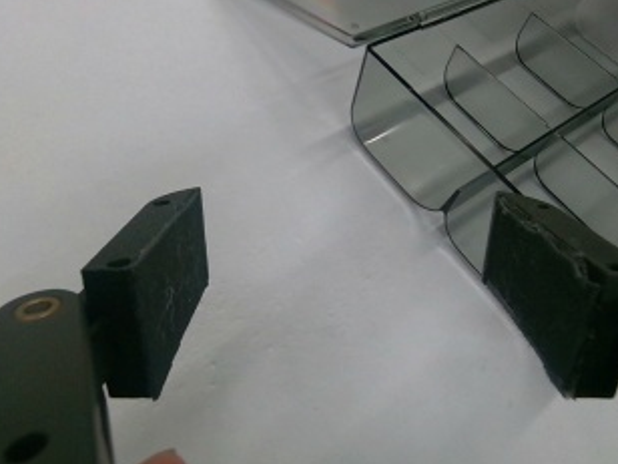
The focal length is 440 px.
Operator: Now determine: the box @ (574, 119) or pixel (422, 394), which is farther from the camera?
Robot: The box @ (574, 119)
Operator: distance camera pixel (362, 330)
Robot: 154 millimeters
Operator: Compute the norm of the vector from the box @ (574, 119) to pixel (91, 332).
Robot: 210 millimeters
Operator: Judging by depth only, is pixel (91, 332) nearer to the viewer than pixel (247, 432)? Reply YES or NO.
Robot: YES
Operator: Estimate depth: pixel (318, 91).
Robot: 208 millimeters
